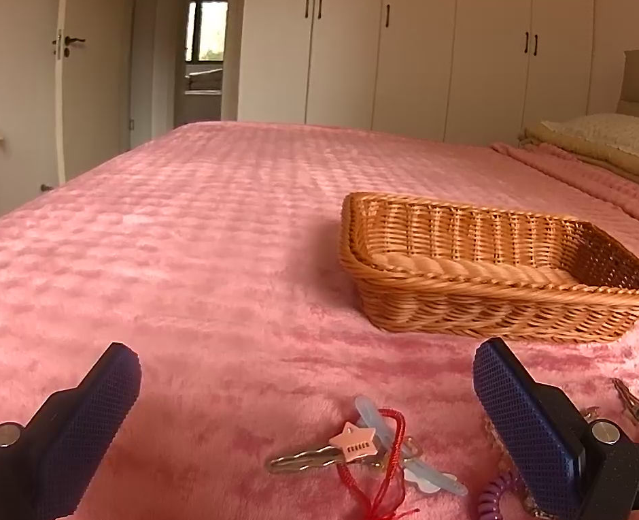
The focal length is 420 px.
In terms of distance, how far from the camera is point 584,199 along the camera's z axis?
0.83 metres

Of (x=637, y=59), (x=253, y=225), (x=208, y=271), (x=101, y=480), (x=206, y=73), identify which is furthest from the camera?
(x=206, y=73)

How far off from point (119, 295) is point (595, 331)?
15.43 inches

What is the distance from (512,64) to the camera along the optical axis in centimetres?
199.7

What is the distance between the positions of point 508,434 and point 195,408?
172 mm

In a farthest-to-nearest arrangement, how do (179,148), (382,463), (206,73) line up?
(206,73)
(179,148)
(382,463)

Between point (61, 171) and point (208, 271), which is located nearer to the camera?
point (208, 271)

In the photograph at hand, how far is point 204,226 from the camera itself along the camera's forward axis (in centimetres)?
46.0

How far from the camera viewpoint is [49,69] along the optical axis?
1.68 meters

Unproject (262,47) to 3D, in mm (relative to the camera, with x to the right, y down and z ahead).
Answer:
(-287, -1078, 1932)

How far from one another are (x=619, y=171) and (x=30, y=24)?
2.52 metres

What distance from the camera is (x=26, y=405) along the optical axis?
7.25 inches

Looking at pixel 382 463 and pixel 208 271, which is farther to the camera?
pixel 208 271

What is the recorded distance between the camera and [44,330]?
24.8cm

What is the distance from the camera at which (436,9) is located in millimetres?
1873

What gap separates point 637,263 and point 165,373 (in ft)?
1.32

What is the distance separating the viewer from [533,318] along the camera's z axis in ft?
0.95

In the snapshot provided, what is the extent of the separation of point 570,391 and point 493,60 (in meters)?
2.26

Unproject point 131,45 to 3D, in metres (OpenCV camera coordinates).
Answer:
(-1.792, -2.018, 3.315)

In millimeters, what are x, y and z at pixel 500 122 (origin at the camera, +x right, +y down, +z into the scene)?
(1040, -767, 2136)

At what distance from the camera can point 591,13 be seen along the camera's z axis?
1844mm

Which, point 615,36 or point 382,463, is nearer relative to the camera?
point 382,463

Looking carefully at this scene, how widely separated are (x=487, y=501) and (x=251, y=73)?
215.5cm
